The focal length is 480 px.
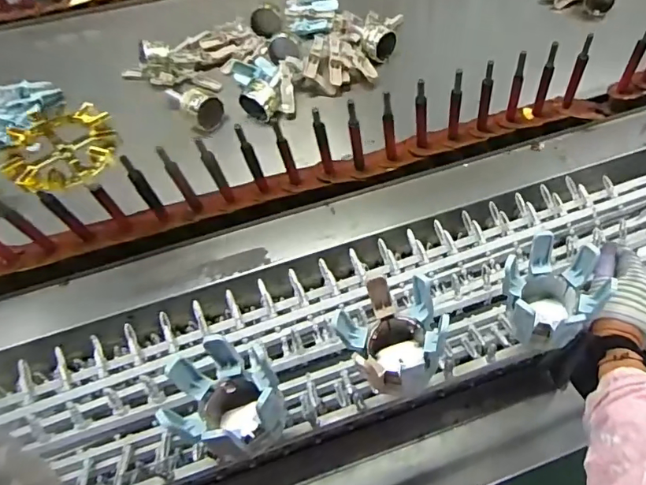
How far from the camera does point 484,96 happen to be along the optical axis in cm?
71.6

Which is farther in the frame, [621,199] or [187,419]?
[621,199]

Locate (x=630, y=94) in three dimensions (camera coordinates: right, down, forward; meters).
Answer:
(0.524, -0.254, 0.753)

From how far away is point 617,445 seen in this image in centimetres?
38.7

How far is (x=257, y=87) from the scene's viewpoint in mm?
853

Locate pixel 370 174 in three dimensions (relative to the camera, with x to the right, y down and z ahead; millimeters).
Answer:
(81, -108, 773)

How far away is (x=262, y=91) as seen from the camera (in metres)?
0.85

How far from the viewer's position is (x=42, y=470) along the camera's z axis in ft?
1.52

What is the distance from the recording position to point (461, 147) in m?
0.77

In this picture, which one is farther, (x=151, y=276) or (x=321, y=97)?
(x=321, y=97)

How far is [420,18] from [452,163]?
0.58 m

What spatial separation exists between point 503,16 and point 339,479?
3.887 ft

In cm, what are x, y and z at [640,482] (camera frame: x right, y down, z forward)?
(25.5, 19.3, 33.9)

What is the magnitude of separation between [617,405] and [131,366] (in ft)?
1.99

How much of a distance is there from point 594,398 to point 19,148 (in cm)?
68.9

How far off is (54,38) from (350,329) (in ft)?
3.30

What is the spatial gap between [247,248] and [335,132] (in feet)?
1.00

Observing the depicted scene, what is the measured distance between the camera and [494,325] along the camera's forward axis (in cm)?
64.3

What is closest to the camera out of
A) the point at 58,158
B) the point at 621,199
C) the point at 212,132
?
the point at 58,158

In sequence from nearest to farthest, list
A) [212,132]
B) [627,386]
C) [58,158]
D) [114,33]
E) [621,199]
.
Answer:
[627,386]
[58,158]
[621,199]
[212,132]
[114,33]

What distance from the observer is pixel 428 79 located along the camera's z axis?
4.410 ft

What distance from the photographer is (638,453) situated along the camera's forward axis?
36.2 centimetres

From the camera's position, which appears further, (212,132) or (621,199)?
(212,132)
